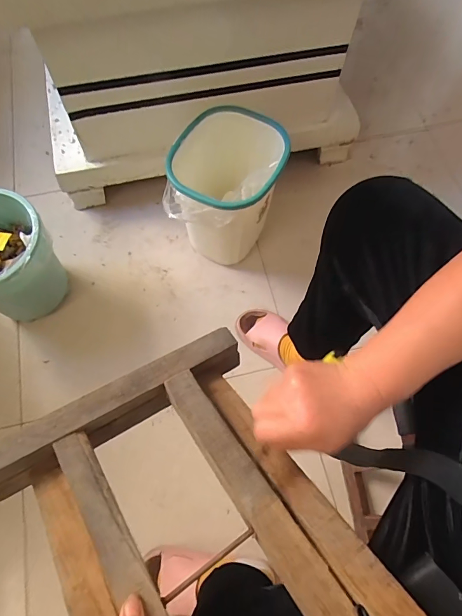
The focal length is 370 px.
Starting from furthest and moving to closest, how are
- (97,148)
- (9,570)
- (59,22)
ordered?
(97,148), (9,570), (59,22)

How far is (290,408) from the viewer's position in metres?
0.32

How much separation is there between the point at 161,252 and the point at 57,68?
0.42 m

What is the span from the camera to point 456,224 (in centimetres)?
45.0

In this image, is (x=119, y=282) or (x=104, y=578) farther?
(x=119, y=282)

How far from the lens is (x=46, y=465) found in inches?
14.34

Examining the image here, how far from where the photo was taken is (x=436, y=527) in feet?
1.07

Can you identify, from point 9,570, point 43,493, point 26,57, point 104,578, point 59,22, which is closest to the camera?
point 104,578

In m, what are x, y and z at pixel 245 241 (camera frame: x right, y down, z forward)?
(0.035, -0.162, 0.931)

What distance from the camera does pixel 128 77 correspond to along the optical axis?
0.76 m

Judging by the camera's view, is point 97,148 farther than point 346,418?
Yes

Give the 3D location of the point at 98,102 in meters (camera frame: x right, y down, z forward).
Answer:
(-0.273, -0.422, 0.781)

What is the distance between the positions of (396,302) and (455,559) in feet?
0.88

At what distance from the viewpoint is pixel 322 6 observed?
0.70 metres

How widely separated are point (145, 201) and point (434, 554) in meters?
0.97

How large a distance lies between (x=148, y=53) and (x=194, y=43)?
0.299 feet

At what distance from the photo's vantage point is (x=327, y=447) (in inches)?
12.83

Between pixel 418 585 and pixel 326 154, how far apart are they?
0.96 m

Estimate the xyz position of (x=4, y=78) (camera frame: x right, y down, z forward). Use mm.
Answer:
(-795, -798, 1327)

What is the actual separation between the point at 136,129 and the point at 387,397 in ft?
2.61

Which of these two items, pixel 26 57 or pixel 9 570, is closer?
pixel 9 570

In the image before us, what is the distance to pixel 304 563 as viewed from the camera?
29.9 cm

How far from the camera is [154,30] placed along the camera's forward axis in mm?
687
